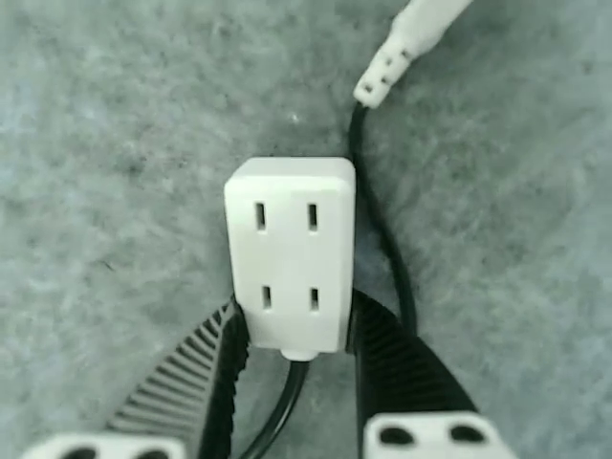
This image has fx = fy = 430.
Need to know the nearer one: pixel (479, 382) or pixel (238, 217). Answer in a sentence.
Comparing pixel (479, 382) and pixel (238, 217), the smaller distance from the camera belongs to pixel (238, 217).

Are the camera and pixel (178, 34) less than 0.06 m apart? Return a boolean.
False

What depth would a depth sensor at the camera report for pixel (506, 76)? Answer in a sentence.
In camera coordinates, pixel (506, 76) has a depth of 0.116 m.

Say whether pixel (200, 159) is located less than 0.08 m from the camera that shot this. Return a boolean.
False

Tell me the distance between the camera and pixel (528, 128). Answer in a sentence.
In camera coordinates, pixel (528, 128) has a depth of 0.121 m.

